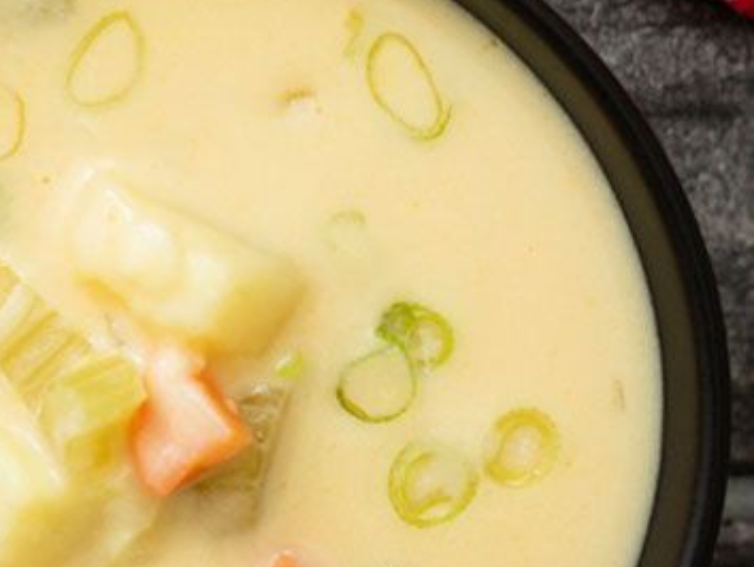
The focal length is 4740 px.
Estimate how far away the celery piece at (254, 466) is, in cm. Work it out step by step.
Edges: (285, 386), (213, 527)
Real size ≈ 2.3 cm
Size in the image = √((285 − 213)² + (527 − 386)²) = 158 px
Distance from the camera = focal length × real size / size in the image = 4740 × 2.3 / 158 = 69.0 cm
